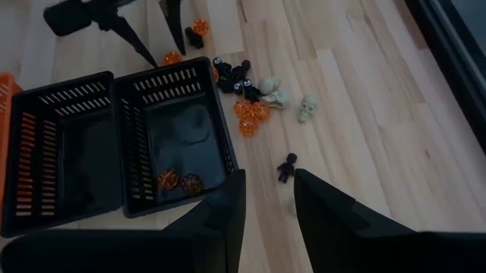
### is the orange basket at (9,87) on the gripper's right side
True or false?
False

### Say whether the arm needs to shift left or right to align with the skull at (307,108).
Right!

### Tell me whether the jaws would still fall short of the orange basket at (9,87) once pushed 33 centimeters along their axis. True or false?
False

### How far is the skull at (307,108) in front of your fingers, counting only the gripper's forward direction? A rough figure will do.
0.20 meters along the approach axis.

